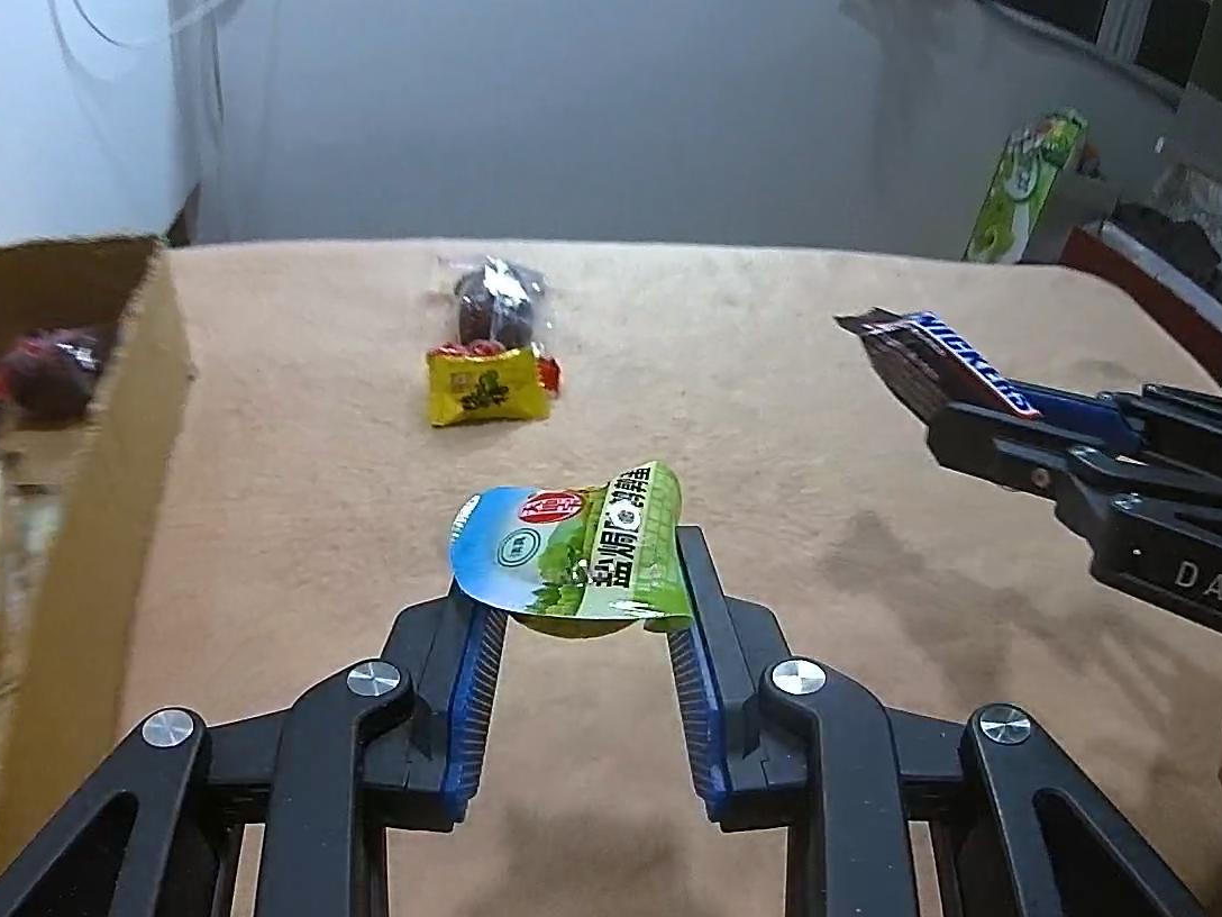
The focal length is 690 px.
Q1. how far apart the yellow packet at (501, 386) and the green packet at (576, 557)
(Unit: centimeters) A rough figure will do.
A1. 18 cm

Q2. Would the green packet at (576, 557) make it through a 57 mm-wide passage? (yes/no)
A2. Yes

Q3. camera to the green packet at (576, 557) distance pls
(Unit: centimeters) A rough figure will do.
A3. About 10 cm from the camera.

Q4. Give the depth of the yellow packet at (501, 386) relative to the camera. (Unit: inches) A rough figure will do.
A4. 11 in from the camera.

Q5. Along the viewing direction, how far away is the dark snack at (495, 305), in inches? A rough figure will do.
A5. Maybe 11 in.

